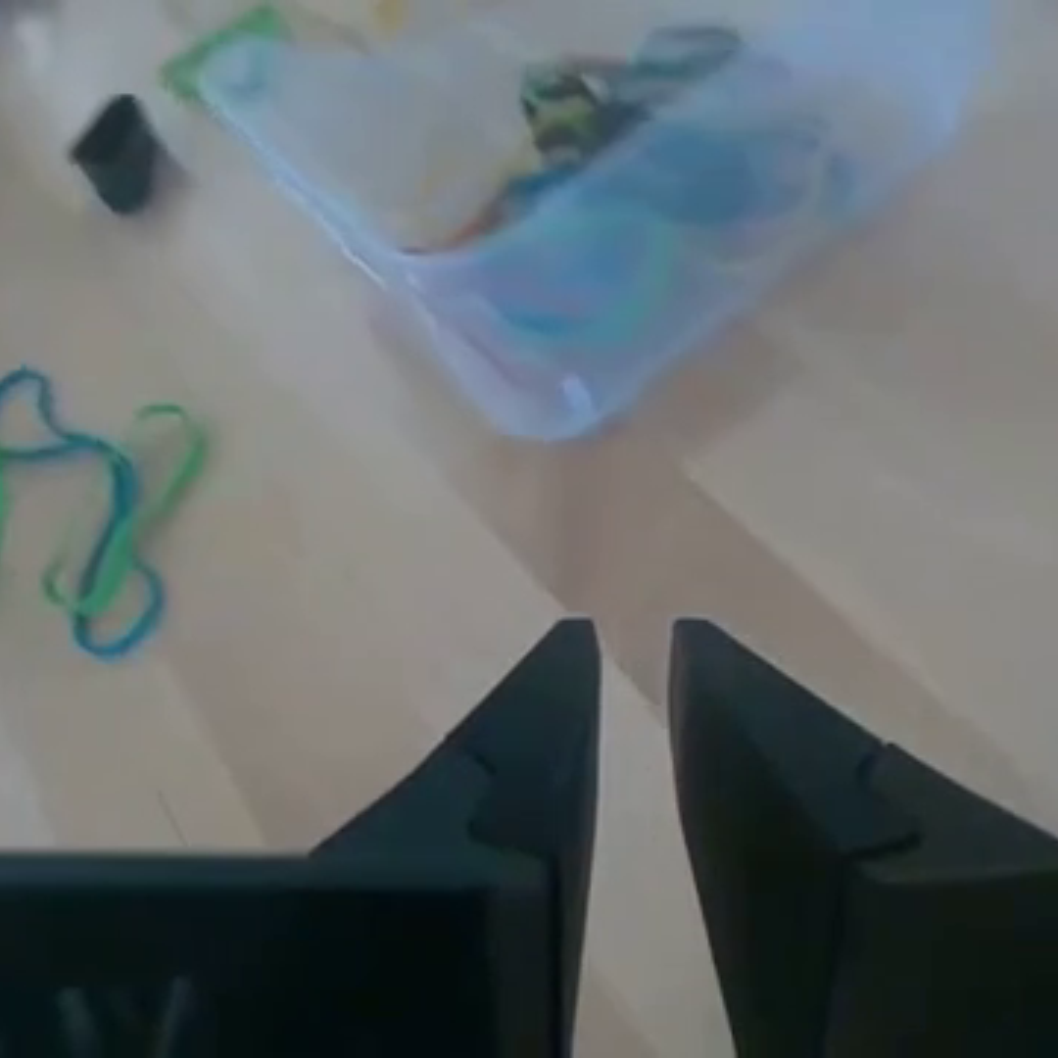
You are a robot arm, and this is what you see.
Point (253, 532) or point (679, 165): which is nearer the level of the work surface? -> point (253, 532)
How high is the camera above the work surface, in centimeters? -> around 21.2 cm
